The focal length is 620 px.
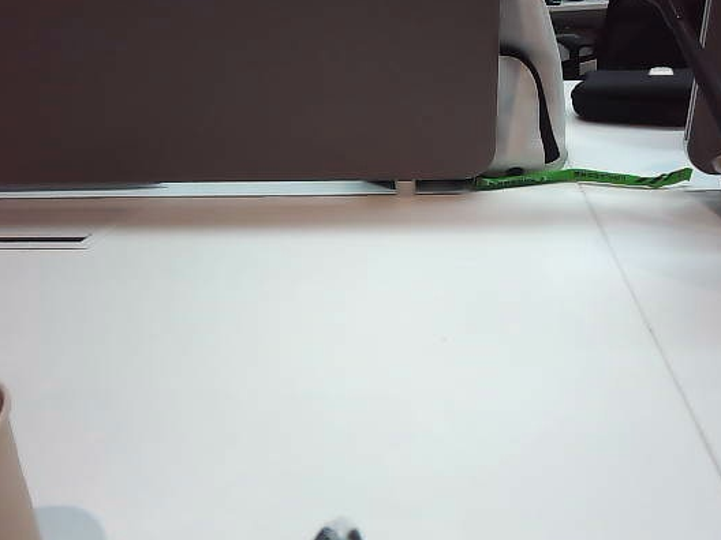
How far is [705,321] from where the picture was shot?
0.437 metres

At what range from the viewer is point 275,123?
699mm

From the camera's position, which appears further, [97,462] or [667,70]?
[667,70]

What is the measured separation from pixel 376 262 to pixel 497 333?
15.9 centimetres

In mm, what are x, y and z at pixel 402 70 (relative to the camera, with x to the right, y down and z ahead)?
(44, -208, 653)

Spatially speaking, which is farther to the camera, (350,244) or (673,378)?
(350,244)

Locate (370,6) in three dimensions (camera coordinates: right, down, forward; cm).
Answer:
(1.1, -26.3, 62.9)

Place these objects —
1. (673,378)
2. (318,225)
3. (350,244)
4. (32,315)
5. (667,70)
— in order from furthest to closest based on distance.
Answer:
1. (667,70)
2. (318,225)
3. (350,244)
4. (32,315)
5. (673,378)

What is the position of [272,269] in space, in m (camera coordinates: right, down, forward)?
(-0.080, 0.000, 0.570)

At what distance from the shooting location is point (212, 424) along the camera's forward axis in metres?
0.375

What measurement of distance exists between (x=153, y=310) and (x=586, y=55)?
3352mm

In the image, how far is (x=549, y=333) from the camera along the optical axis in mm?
437

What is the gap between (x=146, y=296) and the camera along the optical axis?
1.766ft

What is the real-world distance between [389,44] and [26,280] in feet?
1.360

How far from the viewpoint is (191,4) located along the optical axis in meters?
0.653

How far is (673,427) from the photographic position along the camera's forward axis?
0.339 meters

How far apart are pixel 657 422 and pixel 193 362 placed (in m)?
0.301

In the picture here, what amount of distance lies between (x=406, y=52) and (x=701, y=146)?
1.075 feet

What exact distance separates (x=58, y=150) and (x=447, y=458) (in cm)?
62.7

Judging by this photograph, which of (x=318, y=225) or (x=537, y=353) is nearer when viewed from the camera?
(x=537, y=353)

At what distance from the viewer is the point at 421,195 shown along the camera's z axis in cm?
72.2

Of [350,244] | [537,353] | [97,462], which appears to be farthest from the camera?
[350,244]

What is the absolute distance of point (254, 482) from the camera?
32.8cm
